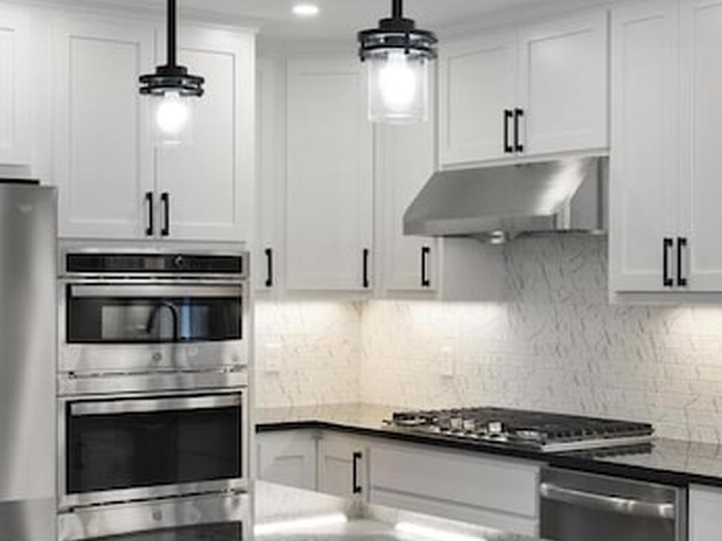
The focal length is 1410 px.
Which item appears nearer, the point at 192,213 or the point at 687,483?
the point at 687,483

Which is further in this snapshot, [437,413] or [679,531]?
[437,413]

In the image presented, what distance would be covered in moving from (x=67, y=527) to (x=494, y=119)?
2846 mm

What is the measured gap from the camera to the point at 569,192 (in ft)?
16.4

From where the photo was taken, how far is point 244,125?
5.62 m

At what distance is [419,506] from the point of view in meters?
5.37

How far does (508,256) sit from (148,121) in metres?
2.90

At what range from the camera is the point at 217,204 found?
218 inches

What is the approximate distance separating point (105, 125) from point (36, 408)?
107cm

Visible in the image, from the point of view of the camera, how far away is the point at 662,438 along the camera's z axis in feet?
17.1

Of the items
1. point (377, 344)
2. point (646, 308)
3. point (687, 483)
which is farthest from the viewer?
point (377, 344)

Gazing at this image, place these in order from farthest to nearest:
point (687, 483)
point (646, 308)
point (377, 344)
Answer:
point (377, 344) → point (646, 308) → point (687, 483)

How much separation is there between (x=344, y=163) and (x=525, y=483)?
1.84m

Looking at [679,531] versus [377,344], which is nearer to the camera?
[679,531]

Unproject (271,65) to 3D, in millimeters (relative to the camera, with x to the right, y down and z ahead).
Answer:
(-378, -874, 6114)

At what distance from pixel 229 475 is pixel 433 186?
1.39m

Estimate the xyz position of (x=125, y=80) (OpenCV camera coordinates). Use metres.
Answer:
(-0.86, -0.70, 5.34)

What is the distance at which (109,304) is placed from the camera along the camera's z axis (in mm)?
5236

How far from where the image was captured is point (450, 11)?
540 centimetres

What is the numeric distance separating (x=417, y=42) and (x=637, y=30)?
2469 mm

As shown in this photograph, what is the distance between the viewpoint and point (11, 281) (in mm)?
4953

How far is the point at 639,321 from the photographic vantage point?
5.32m

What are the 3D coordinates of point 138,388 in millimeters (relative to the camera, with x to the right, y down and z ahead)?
(-817, 435, 5271)
